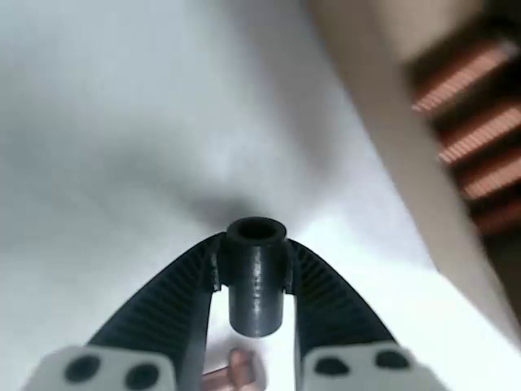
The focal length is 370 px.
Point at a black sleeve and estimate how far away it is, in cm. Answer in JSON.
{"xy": [256, 285], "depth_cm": 11.3}
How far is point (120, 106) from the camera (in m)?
0.115
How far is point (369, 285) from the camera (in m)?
0.147
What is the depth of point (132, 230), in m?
0.131
